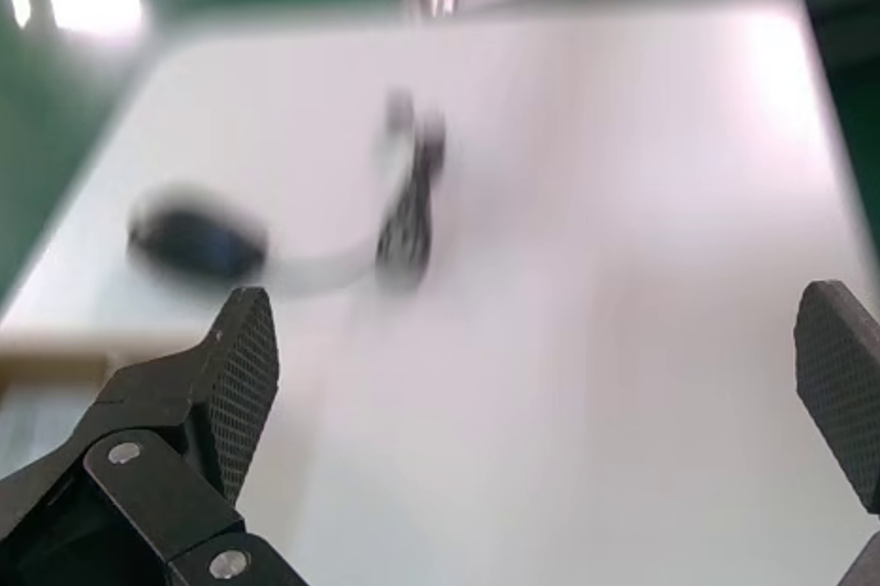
Prompt: Find the distance between the mouse and the camera. Give it in millimetres. No need to be exact. Format: JSON
Response: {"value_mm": 557}

Prompt: Let's figure out how wide the mouse is. Give it in millimetres. No need to be exact. Format: JSON
Response: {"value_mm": 52}

